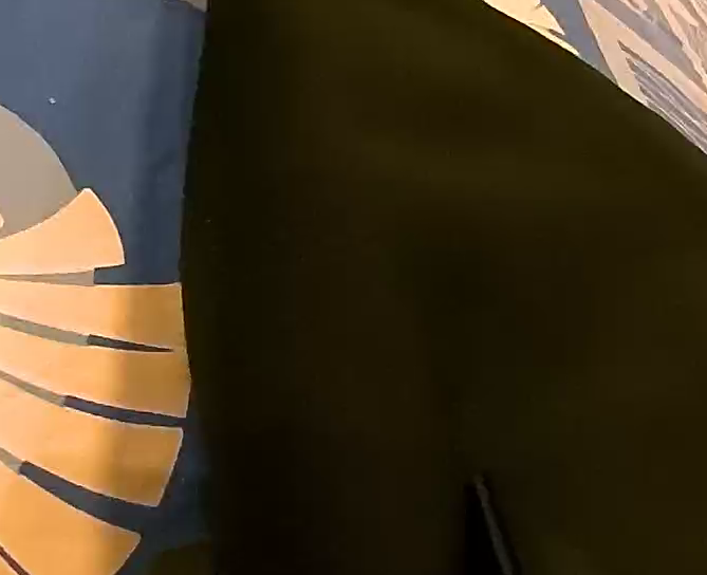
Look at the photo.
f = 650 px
### Straight-line distance, the point at (x=395, y=187) to the point at (x=396, y=251), in millimetres?
17 millimeters

### What is the distance between the camera and the point at (x=497, y=318), in millimetres?
145 millimeters

### Where along the depth axis is the point at (x=361, y=543), counting from the camera, in millimetres?
102 millimeters

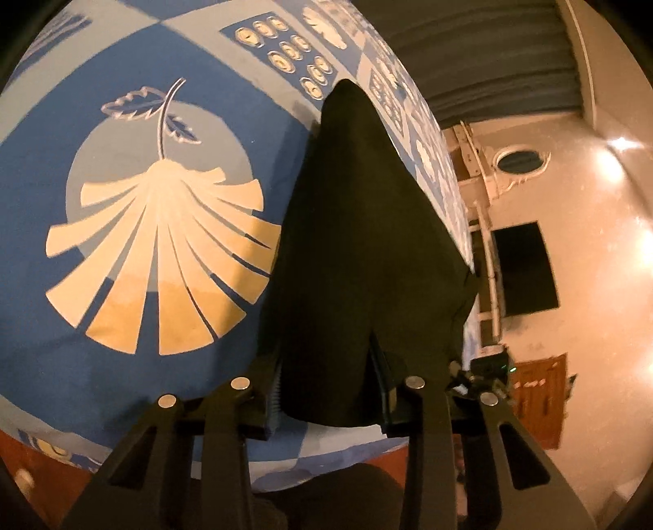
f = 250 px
### Straight-line distance, the point at (x=312, y=473) to the point at (x=300, y=126), in millimetres?
271 millimeters

### What is the distance between the camera and the point at (x=280, y=140), in millimetres?
163 millimeters

### Where along the depth axis is the point at (x=405, y=160), counting from the camera, in millimetres?
420 millimeters

